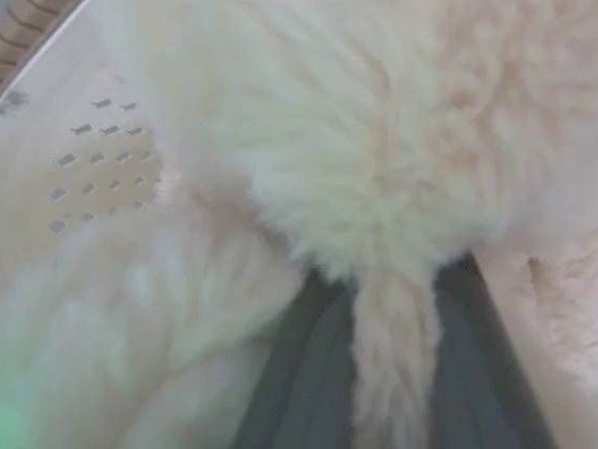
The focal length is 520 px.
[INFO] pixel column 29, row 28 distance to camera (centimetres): 16.3
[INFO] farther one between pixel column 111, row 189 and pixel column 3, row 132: pixel column 111, row 189
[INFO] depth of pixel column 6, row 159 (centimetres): 19.4
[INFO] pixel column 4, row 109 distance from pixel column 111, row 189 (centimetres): 5.9
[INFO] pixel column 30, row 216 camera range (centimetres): 21.0
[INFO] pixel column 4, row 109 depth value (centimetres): 18.2
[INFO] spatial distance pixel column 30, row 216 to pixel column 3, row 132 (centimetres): 3.5
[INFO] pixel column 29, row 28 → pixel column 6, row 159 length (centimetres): 5.0
